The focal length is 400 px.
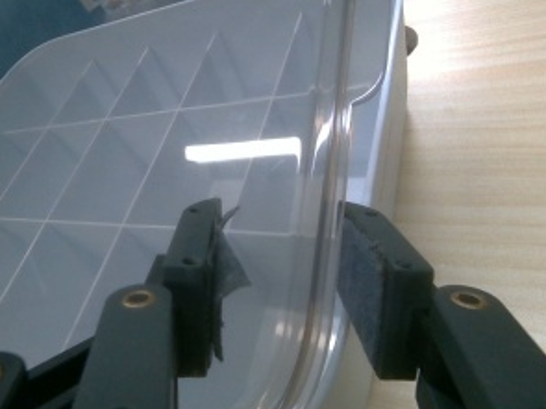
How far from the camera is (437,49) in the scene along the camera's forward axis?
0.277 m

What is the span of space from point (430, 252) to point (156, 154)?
0.151 metres

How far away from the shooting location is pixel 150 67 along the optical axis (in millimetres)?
268

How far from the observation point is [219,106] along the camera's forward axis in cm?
22.1

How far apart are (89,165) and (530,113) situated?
0.827ft

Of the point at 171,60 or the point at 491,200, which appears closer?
the point at 491,200

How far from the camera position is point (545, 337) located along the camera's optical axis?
0.549 feet

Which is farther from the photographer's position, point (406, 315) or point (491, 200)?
point (491, 200)

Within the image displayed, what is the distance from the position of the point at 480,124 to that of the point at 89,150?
232mm

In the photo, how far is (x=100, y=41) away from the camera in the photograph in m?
0.308

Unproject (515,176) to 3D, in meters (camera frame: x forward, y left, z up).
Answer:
(0.210, -0.120, 0.014)

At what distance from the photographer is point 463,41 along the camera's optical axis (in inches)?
10.75

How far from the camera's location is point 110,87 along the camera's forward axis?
27.4cm

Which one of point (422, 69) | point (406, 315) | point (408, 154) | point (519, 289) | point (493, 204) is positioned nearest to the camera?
point (406, 315)

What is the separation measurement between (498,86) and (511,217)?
0.090 m

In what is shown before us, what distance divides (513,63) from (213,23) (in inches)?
7.35

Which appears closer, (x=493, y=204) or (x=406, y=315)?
(x=406, y=315)

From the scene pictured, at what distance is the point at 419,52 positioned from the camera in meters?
0.281

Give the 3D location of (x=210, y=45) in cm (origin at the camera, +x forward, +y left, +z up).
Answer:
(25.6, 4.1, 10.3)

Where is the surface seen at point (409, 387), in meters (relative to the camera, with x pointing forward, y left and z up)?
(0.171, -0.057, -0.076)

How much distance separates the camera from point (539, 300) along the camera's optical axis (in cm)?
17.5

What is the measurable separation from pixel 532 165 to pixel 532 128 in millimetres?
24

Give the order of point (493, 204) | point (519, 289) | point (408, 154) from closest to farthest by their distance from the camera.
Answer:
point (519, 289) → point (493, 204) → point (408, 154)
